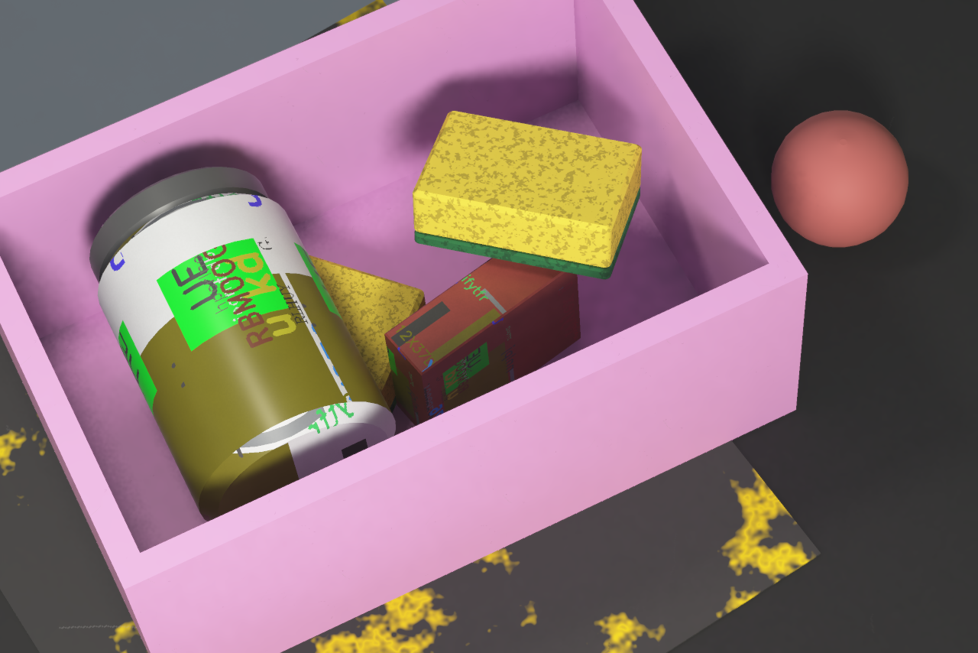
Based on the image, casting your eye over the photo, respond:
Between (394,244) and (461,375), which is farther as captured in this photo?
(394,244)

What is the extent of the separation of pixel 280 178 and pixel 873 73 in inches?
11.27

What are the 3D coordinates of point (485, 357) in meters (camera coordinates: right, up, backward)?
(-0.001, -0.013, -1.214)

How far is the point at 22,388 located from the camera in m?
1.273

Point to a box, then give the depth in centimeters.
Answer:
(481, 336), 119.7 centimeters

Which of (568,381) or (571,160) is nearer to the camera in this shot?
(568,381)

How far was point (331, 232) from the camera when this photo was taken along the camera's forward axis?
1300 millimetres

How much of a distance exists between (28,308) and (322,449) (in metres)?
0.187

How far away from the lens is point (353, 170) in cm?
128.8

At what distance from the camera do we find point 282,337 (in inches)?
44.94

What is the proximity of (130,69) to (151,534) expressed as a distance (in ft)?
3.653

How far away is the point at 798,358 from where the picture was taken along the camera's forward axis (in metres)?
1.204

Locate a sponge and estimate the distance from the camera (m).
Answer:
(527, 194), 1.187 m

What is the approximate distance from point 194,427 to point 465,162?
0.167 meters

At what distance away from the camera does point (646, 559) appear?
121.6 cm

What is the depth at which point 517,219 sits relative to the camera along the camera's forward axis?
3.878ft

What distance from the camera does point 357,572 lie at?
117.5 cm

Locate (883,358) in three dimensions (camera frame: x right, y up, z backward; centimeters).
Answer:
(17.5, -1.4, -125.7)

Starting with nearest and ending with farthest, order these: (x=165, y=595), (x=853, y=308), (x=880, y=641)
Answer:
1. (x=165, y=595)
2. (x=880, y=641)
3. (x=853, y=308)
